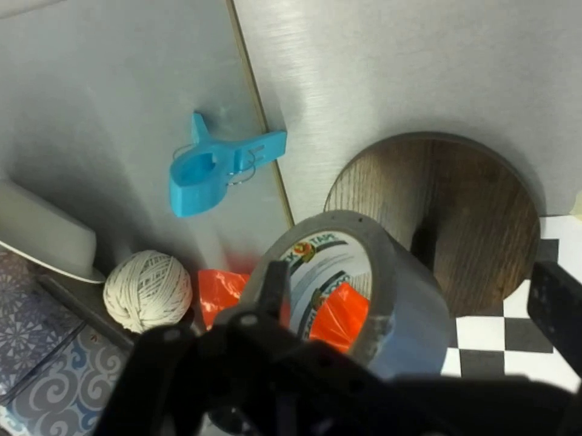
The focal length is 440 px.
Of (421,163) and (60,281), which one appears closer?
(421,163)

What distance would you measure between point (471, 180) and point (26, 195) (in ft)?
1.228

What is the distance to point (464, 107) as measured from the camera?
304 millimetres

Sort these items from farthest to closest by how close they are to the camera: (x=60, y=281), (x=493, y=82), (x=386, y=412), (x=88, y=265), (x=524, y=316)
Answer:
1. (x=60, y=281)
2. (x=88, y=265)
3. (x=524, y=316)
4. (x=493, y=82)
5. (x=386, y=412)

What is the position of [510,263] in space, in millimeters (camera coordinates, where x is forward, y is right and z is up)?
(341, 174, -36)

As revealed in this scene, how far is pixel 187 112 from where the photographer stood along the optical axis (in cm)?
37.3

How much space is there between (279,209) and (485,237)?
0.173 metres

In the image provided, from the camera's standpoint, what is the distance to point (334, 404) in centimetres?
8.1

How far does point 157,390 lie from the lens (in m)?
0.092

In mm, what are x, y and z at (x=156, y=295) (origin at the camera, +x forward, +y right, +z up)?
(415, -122, -71)

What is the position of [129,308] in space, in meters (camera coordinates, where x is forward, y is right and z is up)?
(0.415, -0.146, -0.082)

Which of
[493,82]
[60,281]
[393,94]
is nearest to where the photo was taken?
[493,82]

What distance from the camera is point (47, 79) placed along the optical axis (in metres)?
0.401

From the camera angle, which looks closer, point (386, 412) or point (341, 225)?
point (386, 412)

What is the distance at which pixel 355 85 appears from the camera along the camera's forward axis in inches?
12.63

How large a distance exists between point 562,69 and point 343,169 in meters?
0.164

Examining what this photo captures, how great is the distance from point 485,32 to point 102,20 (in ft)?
0.929

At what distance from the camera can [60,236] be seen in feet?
1.315

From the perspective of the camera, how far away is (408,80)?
1.008 feet

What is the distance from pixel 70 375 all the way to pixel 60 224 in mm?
186

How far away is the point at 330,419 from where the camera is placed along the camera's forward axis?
0.266ft

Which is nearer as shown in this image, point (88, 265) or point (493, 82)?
point (493, 82)

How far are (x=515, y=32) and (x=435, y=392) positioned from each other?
0.261 meters
